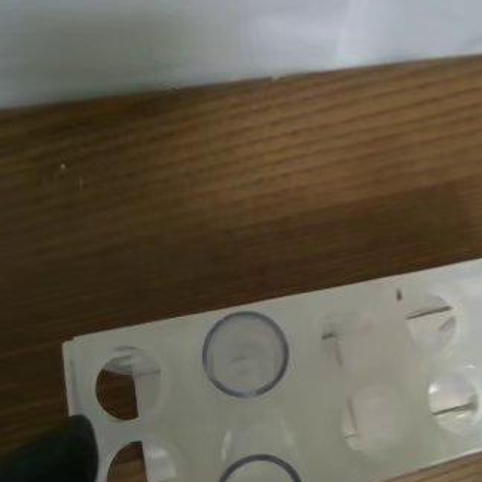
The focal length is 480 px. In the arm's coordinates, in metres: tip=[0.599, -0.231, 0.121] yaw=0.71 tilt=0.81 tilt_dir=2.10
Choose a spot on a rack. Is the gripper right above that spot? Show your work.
Rack: at (366, 393)
Going straight down, the gripper lands at: (294, 442)
Error right in the picture ≈ 0.020 m
Error up in the picture ≈ 0.014 m
Picture right, in the arm's axes = (cos(yaw), sin(yaw)) = (cos(0.71), sin(0.71)) = (0.758, 0.652)
Picture up, in the arm's axes = (-sin(yaw), cos(yaw)) = (-0.652, 0.758)
Move = error right * picture right + error up * picture up = 0.020 * (0.758, 0.652) + 0.014 * (-0.652, 0.758) = (0.006, 0.024) m
New position = tip + move = (0.599, -0.231) + (0.006, 0.024) = (0.605, -0.207) m
Length of the move = sqrt(0.006^2 + 0.024^2) = 0.025 m
Lined up (within 0.02 m)? 0.025 >= 0.02, so no
